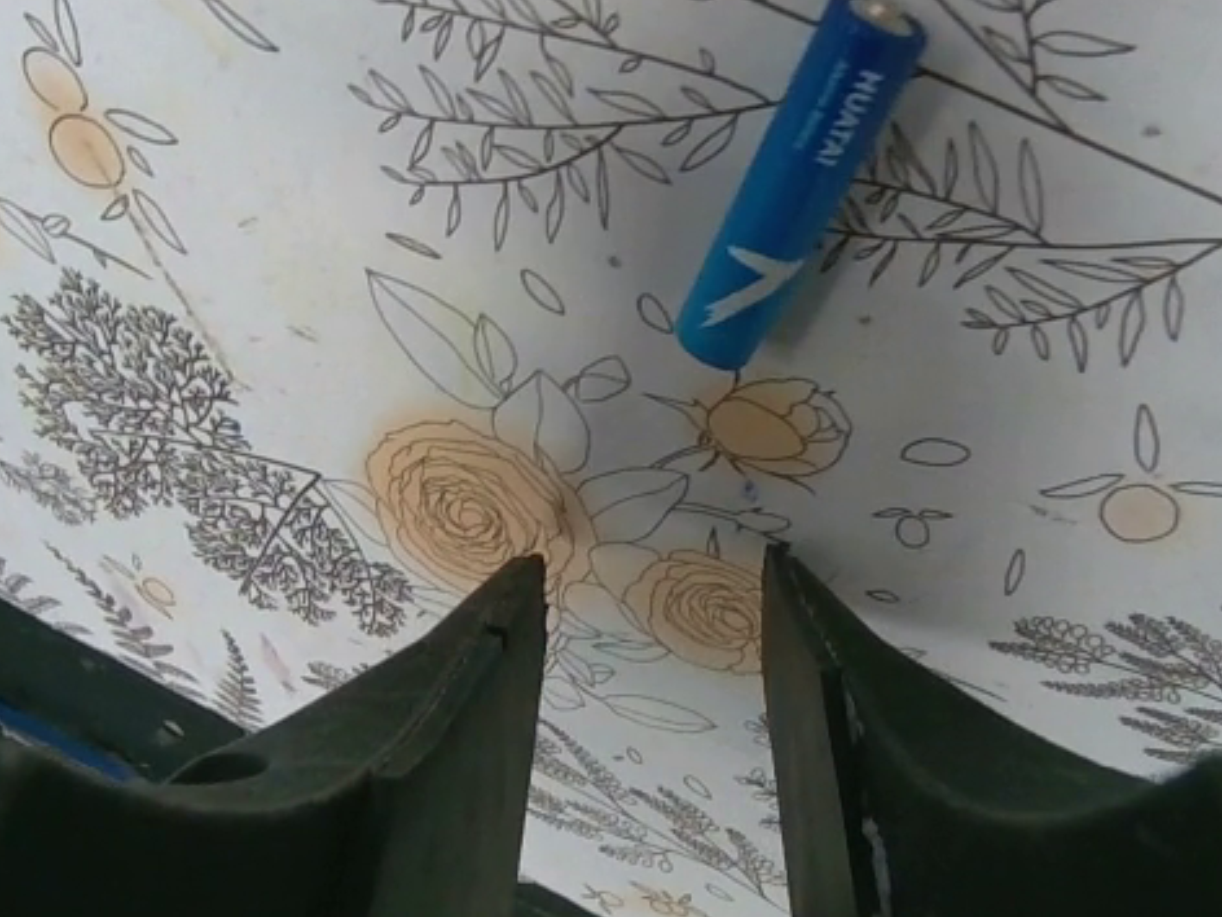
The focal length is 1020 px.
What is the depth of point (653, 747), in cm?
18.9
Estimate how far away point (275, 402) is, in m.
0.16
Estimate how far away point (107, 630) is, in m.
0.23
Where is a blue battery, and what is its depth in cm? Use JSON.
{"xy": [860, 58], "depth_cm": 9.6}
